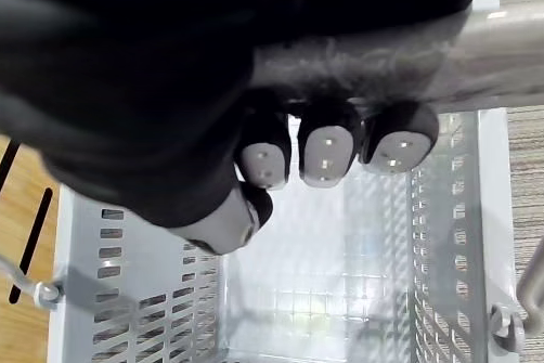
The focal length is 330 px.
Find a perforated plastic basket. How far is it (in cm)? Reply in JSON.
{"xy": [340, 329], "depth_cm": 34.8}
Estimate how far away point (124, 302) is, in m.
0.26
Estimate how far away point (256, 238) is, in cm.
38.6
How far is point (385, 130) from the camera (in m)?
0.08
